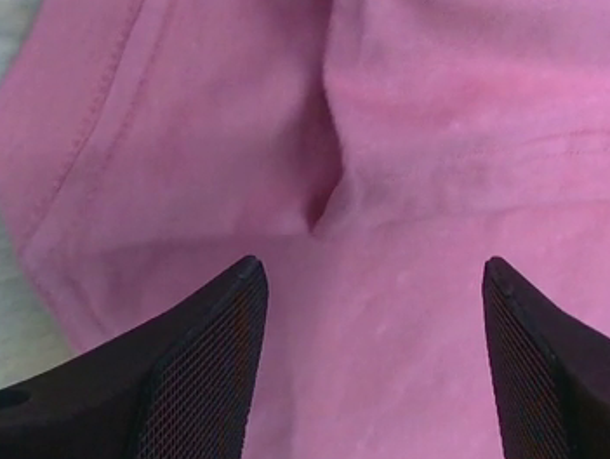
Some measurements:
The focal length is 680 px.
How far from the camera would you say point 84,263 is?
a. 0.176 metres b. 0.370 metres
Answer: a
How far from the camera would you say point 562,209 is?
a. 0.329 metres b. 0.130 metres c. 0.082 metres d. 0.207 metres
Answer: d
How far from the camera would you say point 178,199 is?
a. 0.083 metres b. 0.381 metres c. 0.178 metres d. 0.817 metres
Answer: c
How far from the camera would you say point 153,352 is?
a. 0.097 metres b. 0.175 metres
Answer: a
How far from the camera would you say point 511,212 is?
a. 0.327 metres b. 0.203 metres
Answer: b
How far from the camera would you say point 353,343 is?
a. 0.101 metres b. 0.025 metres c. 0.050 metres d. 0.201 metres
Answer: d
